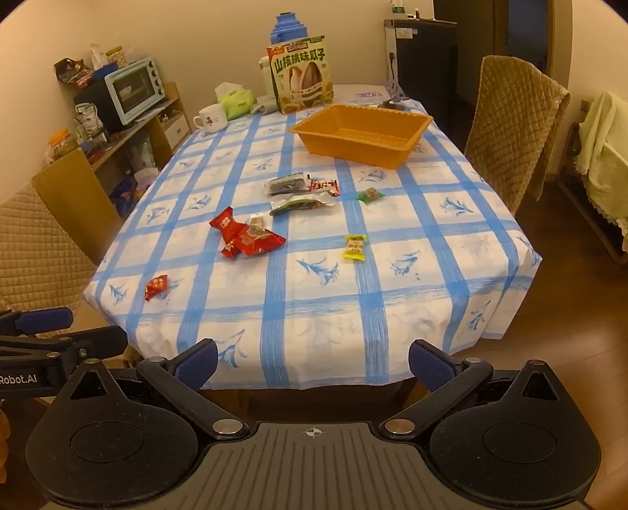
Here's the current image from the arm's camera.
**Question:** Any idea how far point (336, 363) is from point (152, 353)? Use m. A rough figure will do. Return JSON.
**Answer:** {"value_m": 0.26}

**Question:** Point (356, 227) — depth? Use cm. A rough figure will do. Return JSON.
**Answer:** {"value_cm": 45}

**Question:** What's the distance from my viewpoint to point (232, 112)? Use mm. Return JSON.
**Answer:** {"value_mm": 913}

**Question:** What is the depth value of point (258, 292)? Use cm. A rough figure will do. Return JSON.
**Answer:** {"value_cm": 39}

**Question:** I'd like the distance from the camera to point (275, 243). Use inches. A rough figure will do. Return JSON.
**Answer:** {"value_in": 17}

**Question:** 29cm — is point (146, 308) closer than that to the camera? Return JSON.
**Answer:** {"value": false}

